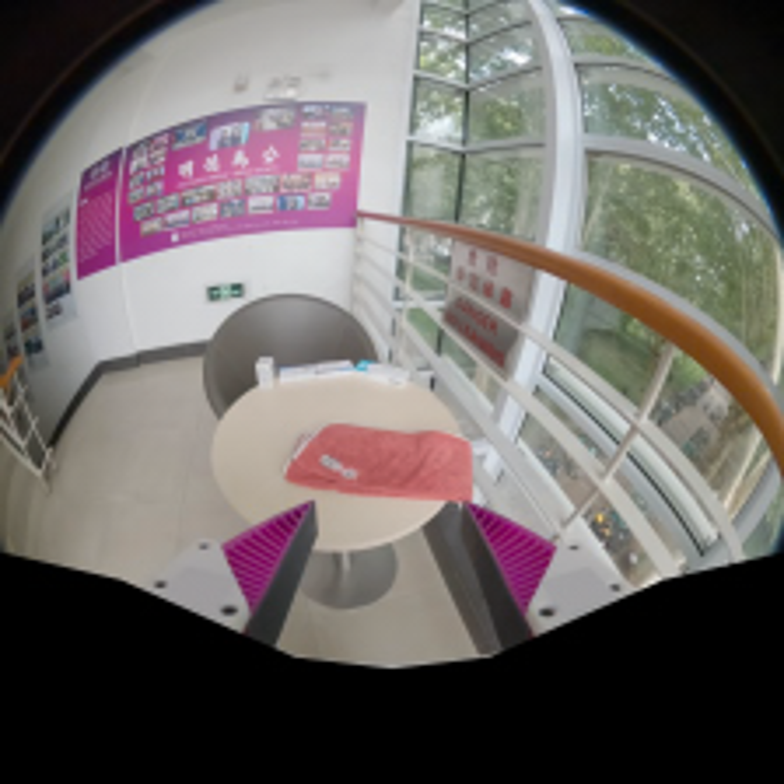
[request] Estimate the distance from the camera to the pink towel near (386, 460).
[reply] 61.7 cm.
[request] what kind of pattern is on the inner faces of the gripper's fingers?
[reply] they have a row of ridges or stripes running across them.
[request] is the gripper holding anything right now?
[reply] no, its jaws are open and it isn't holding anything.
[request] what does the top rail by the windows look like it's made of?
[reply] brownish wood
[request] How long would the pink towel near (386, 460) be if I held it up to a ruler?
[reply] 36.2 cm.
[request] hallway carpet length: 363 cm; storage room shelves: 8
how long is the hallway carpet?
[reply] the hallway carpet is 363 cm long.
